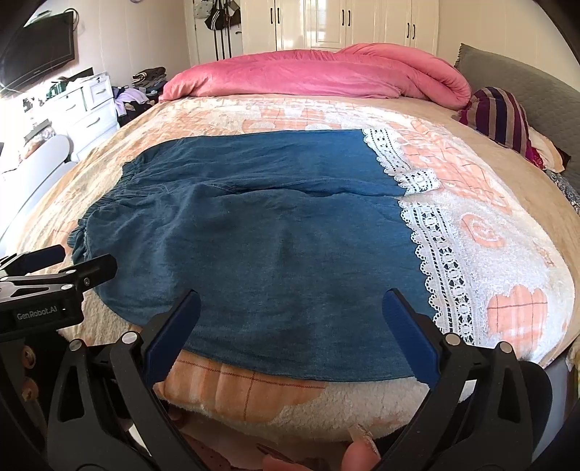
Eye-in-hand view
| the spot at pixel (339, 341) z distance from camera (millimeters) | 149 |
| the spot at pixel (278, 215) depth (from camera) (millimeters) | 236 |
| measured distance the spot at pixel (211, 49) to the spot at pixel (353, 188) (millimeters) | 3545 |
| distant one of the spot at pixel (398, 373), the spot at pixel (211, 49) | spot at pixel (211, 49) |
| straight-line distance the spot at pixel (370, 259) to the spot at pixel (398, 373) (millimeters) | 106 |
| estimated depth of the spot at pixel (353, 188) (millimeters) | 269 |
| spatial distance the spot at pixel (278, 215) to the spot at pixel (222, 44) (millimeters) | 3512 |
